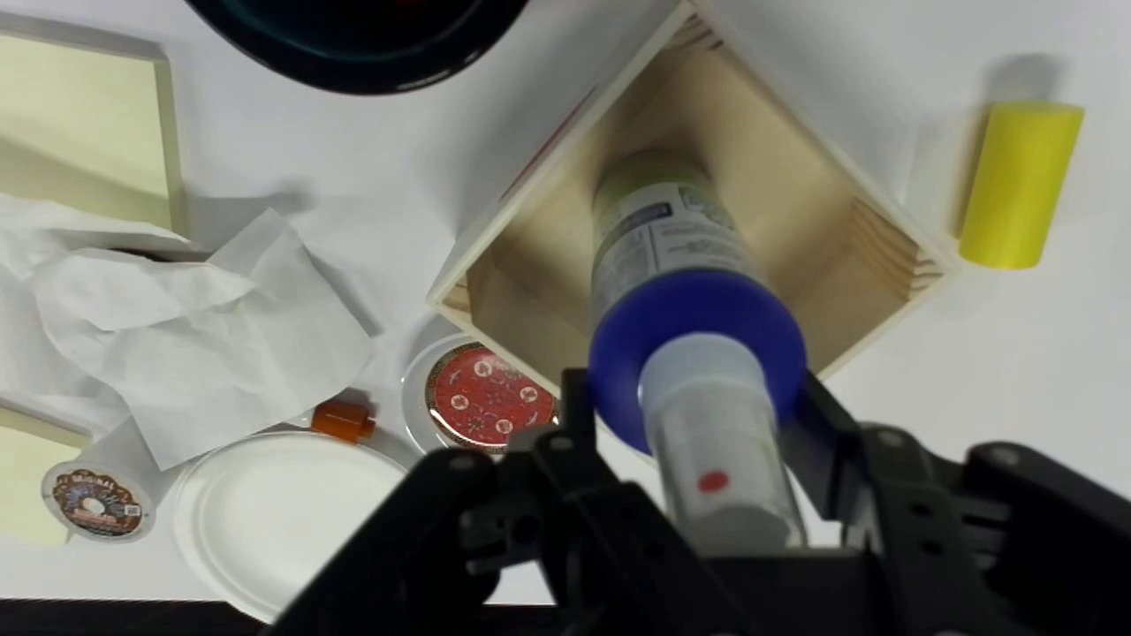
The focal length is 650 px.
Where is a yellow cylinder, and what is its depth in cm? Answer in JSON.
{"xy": [1035, 126], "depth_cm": 23.8}
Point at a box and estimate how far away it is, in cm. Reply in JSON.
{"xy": [681, 100], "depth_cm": 25.6}
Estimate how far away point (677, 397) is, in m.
0.138
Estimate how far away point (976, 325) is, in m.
0.304
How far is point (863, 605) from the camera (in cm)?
8.6
